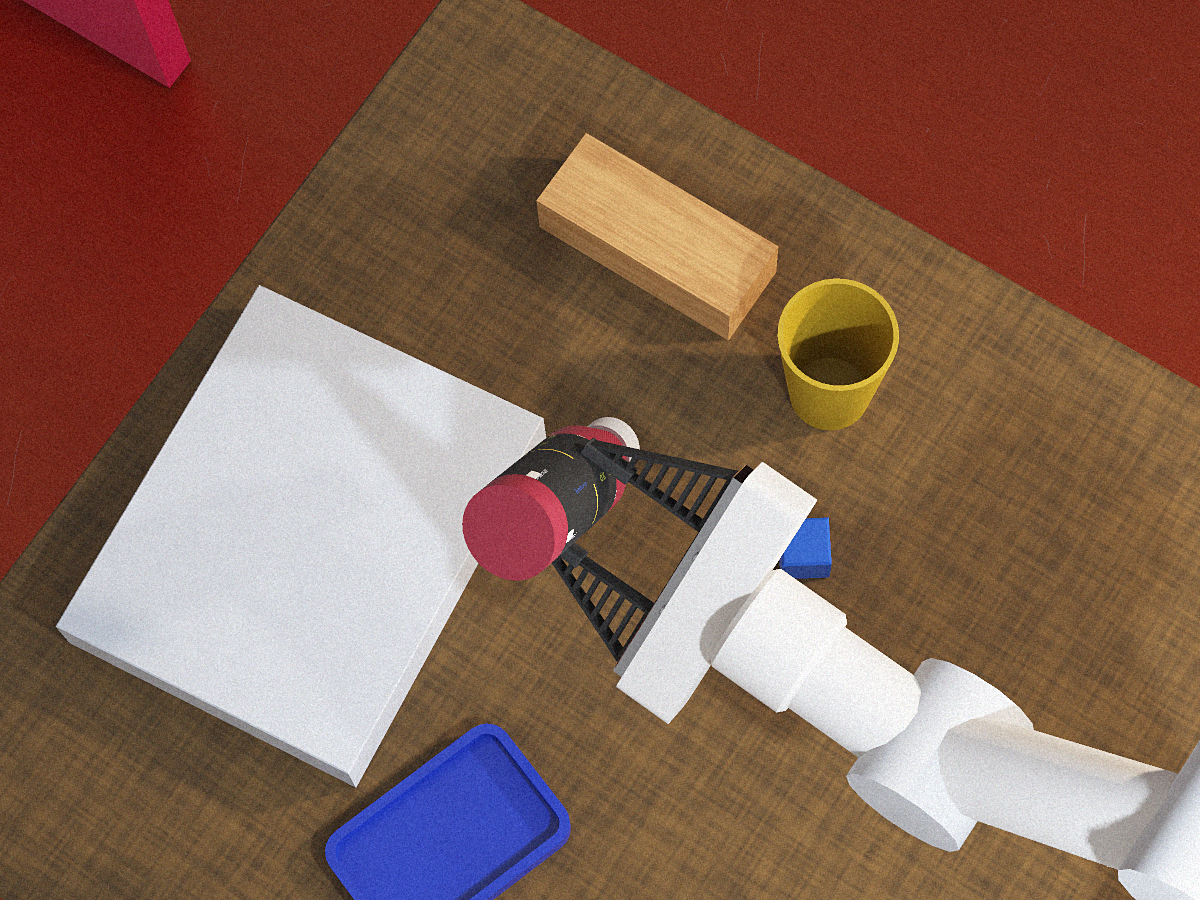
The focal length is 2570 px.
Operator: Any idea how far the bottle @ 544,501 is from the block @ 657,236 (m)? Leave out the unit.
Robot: 0.3
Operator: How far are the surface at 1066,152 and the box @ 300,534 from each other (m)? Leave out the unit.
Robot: 1.2
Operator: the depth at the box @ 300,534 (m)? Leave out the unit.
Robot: 1.4
